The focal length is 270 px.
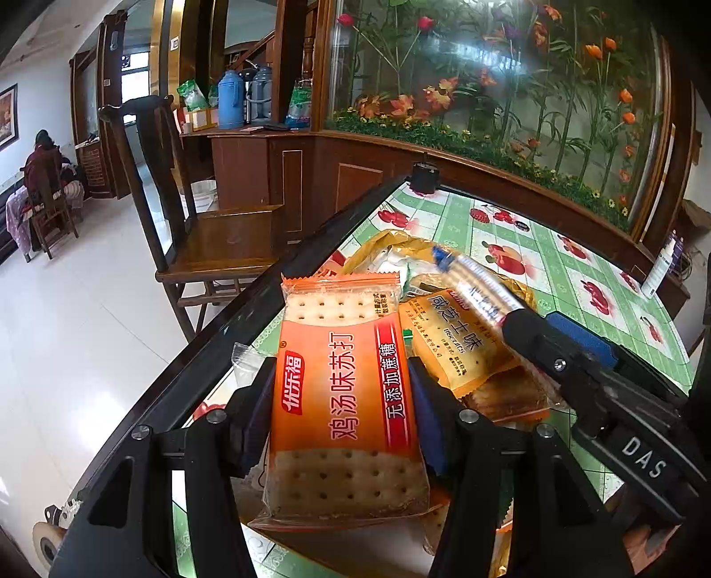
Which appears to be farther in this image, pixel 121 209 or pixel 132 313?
pixel 121 209

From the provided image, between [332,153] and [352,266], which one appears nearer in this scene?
[352,266]

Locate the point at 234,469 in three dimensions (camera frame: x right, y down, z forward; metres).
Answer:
(-0.031, 0.051, 0.062)

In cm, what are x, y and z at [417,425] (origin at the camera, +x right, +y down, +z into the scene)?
(2.8, 4.9, 9.0)

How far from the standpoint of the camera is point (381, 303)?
5.06 inches

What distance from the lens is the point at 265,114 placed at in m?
1.24

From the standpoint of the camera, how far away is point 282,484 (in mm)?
76

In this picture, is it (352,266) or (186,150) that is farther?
(186,150)

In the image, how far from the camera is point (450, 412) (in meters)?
0.08

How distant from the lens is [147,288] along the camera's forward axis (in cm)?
132.3

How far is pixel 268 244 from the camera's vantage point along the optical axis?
32.46 inches

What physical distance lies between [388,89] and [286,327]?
4.376 feet

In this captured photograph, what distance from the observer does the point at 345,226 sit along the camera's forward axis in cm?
36.6

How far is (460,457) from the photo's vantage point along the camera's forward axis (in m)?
0.06

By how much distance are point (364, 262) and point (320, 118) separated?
1.26m

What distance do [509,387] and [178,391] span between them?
23.4 centimetres

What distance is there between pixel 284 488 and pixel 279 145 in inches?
55.99

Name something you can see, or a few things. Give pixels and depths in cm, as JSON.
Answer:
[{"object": "yellow packet", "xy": [458, 338], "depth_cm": 17.0}, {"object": "orange cracker packet", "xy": [342, 400], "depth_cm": 9.8}, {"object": "wooden chair", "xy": [209, 231], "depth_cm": 88.5}]
